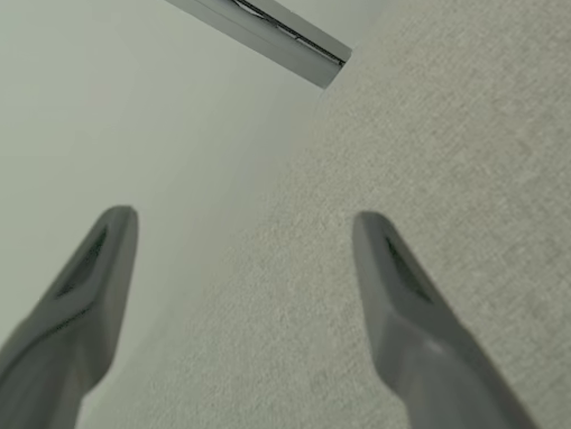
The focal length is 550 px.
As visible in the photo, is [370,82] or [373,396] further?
[370,82]

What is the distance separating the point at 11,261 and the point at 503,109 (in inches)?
33.28

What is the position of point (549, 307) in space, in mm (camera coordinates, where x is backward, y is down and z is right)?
(-173, 28, 80)

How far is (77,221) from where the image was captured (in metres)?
0.825

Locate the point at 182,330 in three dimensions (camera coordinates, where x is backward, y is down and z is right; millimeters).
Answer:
(-445, 94, -84)

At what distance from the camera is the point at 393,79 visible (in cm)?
31.8

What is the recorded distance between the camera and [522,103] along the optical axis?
0.216 m

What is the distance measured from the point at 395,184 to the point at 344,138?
0.079m

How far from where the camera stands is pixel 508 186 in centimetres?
20.5

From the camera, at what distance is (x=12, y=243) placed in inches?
33.41

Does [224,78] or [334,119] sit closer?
[334,119]

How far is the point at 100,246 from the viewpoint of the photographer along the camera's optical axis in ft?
0.307

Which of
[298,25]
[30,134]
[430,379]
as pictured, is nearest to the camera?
[430,379]

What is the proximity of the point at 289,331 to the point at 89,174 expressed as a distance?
0.578 metres

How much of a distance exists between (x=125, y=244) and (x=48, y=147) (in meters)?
0.726

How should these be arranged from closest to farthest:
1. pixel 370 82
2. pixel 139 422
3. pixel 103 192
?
pixel 370 82
pixel 139 422
pixel 103 192

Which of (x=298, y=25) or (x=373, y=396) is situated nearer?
(x=373, y=396)

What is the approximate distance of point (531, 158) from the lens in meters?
0.201

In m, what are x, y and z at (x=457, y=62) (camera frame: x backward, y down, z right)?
(-0.265, -0.073, 0.082)

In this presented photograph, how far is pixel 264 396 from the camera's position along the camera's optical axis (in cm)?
28.6

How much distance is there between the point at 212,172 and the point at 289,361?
541 millimetres

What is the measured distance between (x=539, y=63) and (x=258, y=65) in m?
0.515

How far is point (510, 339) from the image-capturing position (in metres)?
0.180
